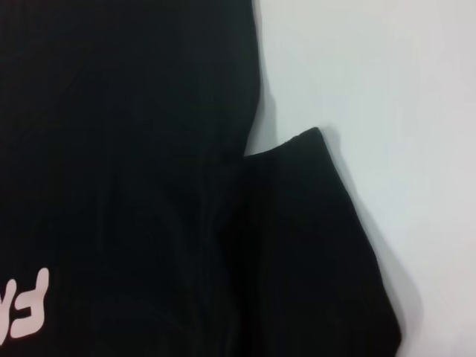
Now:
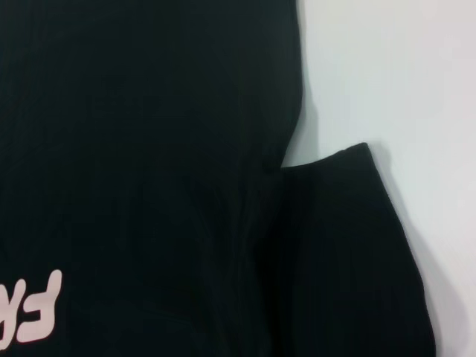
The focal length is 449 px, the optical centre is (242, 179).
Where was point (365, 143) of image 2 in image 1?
[316, 128]
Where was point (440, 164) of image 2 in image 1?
[384, 143]
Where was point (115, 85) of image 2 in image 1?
[89, 88]
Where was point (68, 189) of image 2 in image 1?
[50, 191]
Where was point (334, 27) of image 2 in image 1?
[287, 19]
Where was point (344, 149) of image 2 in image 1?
[298, 134]
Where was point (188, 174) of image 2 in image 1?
[159, 168]
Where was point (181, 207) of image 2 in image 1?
[154, 200]
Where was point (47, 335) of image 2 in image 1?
[38, 330]
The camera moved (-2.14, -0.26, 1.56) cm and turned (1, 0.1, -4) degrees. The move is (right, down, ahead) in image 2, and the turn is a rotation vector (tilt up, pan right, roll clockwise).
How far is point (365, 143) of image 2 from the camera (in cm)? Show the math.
Match in image 1: (316, 128)
Lens distortion: small
Corrected for the turn = (316, 128) rotated by (-1, -0.1, 4) degrees = (318, 141)
Disparity in x = 318 - 365 = -47 px
Pixels from centre = 318 - 242 = 76 px
Depth = (focal length * move right - pixels from centre * move ahead) / disparity = (449 * (-2.14) - 76 * 1.56) / (-47) = (-960.86 - 118.56) / (-47) = -1079.42 / (-47) = 23.0 cm
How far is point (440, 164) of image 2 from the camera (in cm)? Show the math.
Match in image 1: (384, 143)
Lens distortion: small
Corrected for the turn = (384, 143) rotated by (-1, -0.1, 4) degrees = (385, 161)
Disparity in x = 385 - 440 = -55 px
Pixels from centre = 385 - 242 = 143 px
Depth = (focal length * move right - pixels from centre * move ahead) / disparity = (449 * (-2.14) - 143 * 1.56) / (-55) = (-960.86 - 223.08) / (-55) = -1183.94 / (-55) = 21.5 cm
